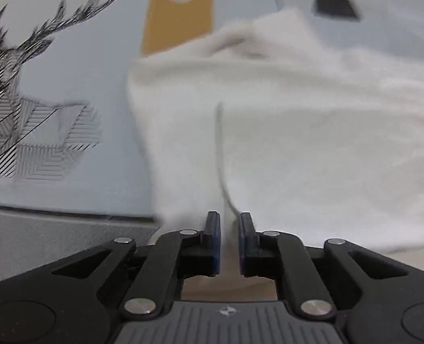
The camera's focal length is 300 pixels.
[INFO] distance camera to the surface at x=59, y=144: 0.197 m
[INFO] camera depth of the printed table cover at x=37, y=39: 0.219 m
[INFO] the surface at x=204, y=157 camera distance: 0.192 m
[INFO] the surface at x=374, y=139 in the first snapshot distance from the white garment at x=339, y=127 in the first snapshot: 0.036 m
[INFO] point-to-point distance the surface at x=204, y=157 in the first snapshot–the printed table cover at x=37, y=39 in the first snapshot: 0.189 m
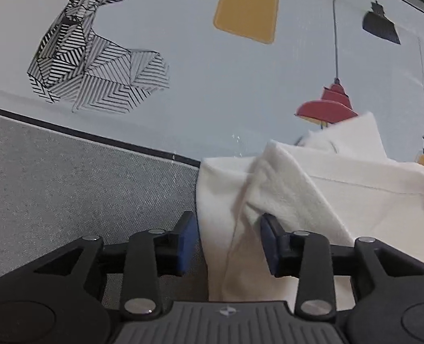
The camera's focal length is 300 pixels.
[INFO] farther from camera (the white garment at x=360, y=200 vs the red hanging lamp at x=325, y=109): the red hanging lamp
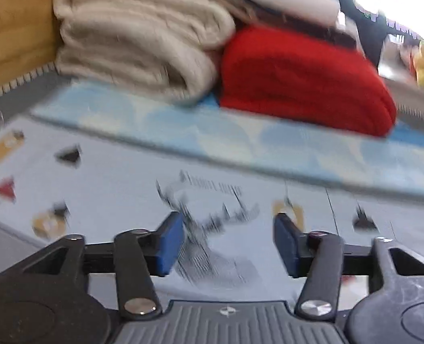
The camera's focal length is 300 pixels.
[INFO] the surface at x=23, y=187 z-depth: 0.481 m
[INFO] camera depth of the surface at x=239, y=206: 0.555 m
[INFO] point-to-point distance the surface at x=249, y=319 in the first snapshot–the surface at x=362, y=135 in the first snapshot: 0.199 m
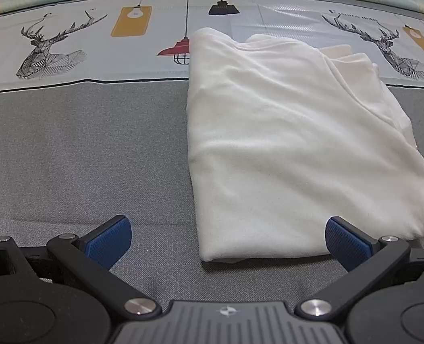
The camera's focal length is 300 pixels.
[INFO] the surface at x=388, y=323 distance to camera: 0.051 m
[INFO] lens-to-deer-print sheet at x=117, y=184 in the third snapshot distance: 0.550 m
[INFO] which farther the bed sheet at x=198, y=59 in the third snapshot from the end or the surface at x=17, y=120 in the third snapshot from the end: the bed sheet at x=198, y=59 in the third snapshot from the end
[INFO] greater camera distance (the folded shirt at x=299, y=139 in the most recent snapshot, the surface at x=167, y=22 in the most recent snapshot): the surface at x=167, y=22 in the most recent snapshot
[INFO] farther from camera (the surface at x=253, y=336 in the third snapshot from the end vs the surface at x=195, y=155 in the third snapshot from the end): the surface at x=195, y=155 in the third snapshot from the end
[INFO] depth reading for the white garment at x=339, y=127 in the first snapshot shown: 0.211 m
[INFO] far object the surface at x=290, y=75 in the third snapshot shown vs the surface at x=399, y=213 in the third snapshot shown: the surface at x=290, y=75 in the third snapshot shown
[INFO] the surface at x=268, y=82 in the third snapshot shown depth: 0.810 m
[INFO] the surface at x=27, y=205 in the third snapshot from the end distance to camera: 0.191 m
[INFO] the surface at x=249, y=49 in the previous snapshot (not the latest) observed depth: 0.763 m
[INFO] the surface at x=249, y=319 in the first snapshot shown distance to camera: 0.060 m
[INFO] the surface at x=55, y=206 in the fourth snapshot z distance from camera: 0.257 m
